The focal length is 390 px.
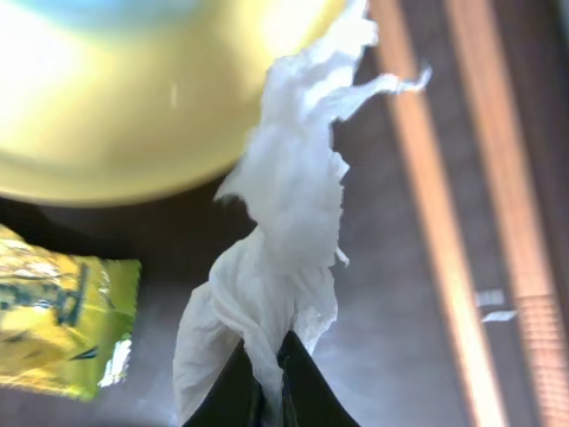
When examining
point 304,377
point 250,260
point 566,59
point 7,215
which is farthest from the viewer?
point 566,59

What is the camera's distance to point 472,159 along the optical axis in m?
0.159

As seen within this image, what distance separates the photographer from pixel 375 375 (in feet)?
0.497

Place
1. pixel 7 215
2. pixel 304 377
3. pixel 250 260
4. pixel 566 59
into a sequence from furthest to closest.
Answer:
pixel 566 59, pixel 7 215, pixel 250 260, pixel 304 377

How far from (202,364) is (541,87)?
160 millimetres

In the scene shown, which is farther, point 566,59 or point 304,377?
point 566,59

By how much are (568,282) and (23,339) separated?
0.203m

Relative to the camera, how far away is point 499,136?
16.0cm

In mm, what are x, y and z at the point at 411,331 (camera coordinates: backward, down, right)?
(-155, 47, 50)

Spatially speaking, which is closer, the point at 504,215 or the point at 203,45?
the point at 203,45

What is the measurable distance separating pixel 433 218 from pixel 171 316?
10.8cm

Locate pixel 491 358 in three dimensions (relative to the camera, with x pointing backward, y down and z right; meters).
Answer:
(-0.161, 0.060, 0.085)

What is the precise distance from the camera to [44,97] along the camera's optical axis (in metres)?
0.126

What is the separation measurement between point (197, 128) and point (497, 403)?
0.162 metres

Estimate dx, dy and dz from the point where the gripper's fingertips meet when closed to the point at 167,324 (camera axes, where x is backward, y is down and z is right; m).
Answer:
(-0.041, 0.006, -0.037)

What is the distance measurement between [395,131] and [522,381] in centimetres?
11.7

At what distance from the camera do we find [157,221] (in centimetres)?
13.6

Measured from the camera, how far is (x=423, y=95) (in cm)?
15.5

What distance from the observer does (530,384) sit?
16.4cm

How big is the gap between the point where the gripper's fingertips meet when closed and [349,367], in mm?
67

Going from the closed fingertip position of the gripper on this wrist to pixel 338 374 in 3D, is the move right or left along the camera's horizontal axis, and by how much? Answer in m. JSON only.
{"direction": "right", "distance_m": 0.026}

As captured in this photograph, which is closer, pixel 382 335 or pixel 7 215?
pixel 7 215

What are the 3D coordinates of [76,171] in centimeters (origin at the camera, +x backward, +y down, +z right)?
(-12.5, -1.4, -6.9)

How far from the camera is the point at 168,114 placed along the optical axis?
0.134m

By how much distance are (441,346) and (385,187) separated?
0.068 metres

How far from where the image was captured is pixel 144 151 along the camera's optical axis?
13.0 centimetres

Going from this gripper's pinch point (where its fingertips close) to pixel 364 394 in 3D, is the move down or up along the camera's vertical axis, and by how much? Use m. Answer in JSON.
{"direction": "down", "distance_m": 0.036}
